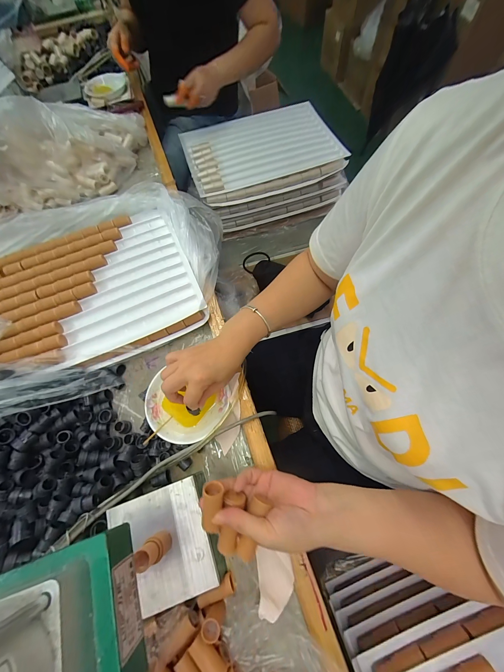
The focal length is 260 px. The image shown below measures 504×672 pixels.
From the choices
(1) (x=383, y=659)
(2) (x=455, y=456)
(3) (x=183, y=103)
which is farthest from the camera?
(3) (x=183, y=103)

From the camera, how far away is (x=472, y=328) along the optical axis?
177mm

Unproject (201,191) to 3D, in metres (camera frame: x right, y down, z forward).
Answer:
(-0.144, -0.415, 0.733)

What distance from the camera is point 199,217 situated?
0.589 meters

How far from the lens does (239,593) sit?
1.075 ft

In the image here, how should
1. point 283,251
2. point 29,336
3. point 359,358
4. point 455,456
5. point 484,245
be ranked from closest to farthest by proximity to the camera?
point 484,245 < point 455,456 < point 359,358 < point 29,336 < point 283,251

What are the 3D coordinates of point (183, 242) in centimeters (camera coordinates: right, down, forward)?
(-13.9, -19.1, 52.1)

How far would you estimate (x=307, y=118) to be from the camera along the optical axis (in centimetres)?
83.2

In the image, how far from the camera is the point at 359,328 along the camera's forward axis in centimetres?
26.0

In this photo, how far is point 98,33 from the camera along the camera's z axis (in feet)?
3.208

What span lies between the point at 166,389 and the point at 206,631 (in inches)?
11.08

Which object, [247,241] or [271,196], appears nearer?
[271,196]

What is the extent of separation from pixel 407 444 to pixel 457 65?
73.70 inches

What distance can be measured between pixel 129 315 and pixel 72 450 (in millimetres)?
230

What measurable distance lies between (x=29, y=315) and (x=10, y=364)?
0.113m

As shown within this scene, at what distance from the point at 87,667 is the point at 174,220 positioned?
1.930 ft

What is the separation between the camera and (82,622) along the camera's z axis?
16.0 centimetres

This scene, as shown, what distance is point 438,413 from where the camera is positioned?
20.0 centimetres

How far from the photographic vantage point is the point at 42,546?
30.8 cm

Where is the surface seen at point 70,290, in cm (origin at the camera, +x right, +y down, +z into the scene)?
(-34.3, -8.7, 48.3)

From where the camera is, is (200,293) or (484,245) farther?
(200,293)

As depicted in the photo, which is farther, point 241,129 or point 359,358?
point 241,129

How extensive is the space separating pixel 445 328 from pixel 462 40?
1811 millimetres
